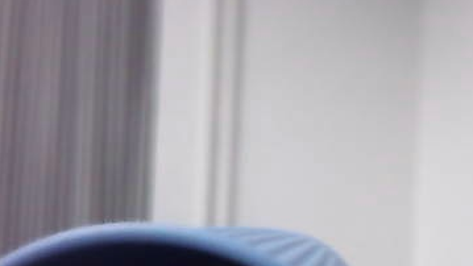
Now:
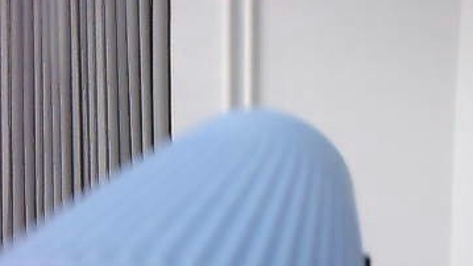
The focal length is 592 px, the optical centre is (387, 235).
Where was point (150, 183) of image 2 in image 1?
moved
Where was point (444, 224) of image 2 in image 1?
out of view
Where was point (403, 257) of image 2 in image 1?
out of view
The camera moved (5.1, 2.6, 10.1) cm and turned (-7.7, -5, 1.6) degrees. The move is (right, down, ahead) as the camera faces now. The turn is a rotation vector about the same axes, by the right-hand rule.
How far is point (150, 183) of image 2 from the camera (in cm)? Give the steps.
In image 1: it moved, so can't triangulate
Estimated depth ≈ 10.8 cm
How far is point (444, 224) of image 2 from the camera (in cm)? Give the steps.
In image 1: out of view, so can't triangulate
Estimated depth ≈ 139.1 cm
